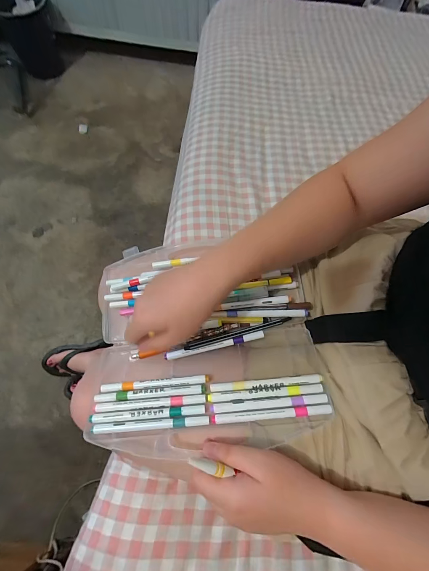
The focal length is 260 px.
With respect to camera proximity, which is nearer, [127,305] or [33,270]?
[127,305]

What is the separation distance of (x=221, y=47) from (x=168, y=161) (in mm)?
452

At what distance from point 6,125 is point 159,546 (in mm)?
1537

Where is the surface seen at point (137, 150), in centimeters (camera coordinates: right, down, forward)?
(-33.8, -59.1, 115.7)

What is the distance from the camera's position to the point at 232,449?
0.876 ft

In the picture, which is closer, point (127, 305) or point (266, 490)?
point (266, 490)

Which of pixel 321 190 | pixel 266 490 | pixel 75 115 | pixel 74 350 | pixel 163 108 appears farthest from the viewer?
pixel 163 108

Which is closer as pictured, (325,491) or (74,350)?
(325,491)

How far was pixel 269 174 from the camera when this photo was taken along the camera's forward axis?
0.62 metres

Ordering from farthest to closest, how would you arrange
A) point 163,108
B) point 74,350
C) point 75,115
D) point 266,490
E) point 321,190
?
point 163,108 → point 75,115 → point 74,350 → point 321,190 → point 266,490

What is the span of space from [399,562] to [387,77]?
3.610 feet

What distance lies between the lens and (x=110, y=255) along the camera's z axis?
91.7 centimetres

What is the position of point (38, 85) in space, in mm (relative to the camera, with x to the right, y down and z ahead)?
(-865, -985, 1298)

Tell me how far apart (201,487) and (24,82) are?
167.6 centimetres

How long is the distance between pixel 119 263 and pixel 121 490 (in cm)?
30.6

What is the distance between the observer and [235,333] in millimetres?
349

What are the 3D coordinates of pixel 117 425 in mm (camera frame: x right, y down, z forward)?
(-109, 159, 298)

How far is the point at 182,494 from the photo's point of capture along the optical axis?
34.7 cm

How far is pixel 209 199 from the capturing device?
22.23 inches

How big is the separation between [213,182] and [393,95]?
0.63m

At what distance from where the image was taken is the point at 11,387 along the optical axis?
0.77 m

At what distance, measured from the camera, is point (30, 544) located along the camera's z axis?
0.56 m

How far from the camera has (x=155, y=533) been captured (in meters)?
0.32
